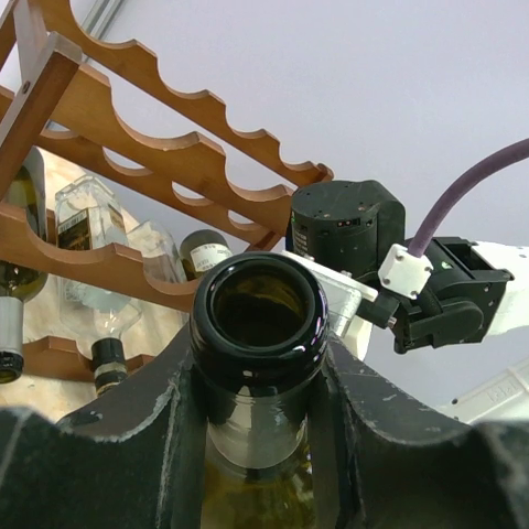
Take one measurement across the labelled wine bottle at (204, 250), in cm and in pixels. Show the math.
True span ≈ 6.7 cm
Opposite edges: (183, 261), (225, 240)
Span in the image = √((225 − 183)² + (261 − 240)²) = 47 px
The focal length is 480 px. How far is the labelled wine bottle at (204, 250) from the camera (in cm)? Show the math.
Depth = focal length × true span / span in the image = 480 × 6.7 / 47 = 68.4 cm
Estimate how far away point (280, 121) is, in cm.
76.8
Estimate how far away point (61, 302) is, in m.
0.508
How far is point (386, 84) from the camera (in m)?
0.714
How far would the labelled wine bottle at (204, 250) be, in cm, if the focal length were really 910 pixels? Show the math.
Depth = focal length × true span / span in the image = 910 × 6.7 / 47 = 129.7 cm
